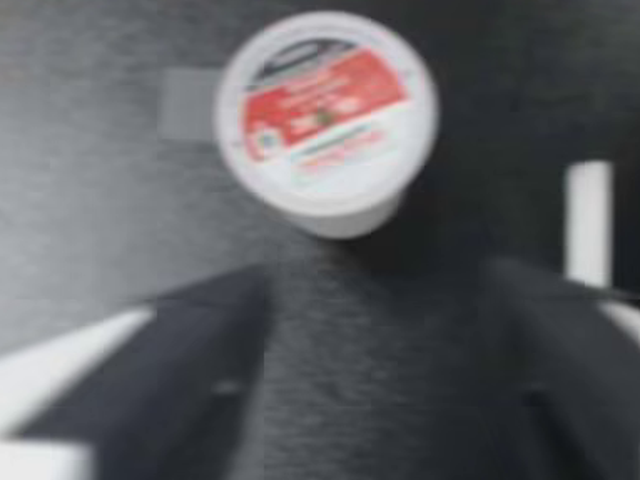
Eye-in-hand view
Question: Depth to pixel (428, 397), please.
[A] 0.454 m
[B] 0.270 m
Answer: B

Question: does pixel (236, 89) exceed 0.5 m in distance from the camera
[A] No
[B] Yes
Answer: A

Question: Pixel (228, 146) and pixel (428, 397): distance?
[A] 0.082 m
[B] 0.021 m
[C] 0.161 m
[D] 0.041 m
Answer: A

Question: Does the gap between the lens and pixel (228, 146) exceed 0.4 m?
[A] Yes
[B] No
Answer: B

Question: How far does pixel (293, 97) lie from the point of view of this shot?
[A] 0.129 m
[B] 0.252 m
Answer: B

Question: Depth estimate for pixel (129, 131), please.
[A] 0.612 m
[B] 0.295 m
Answer: B

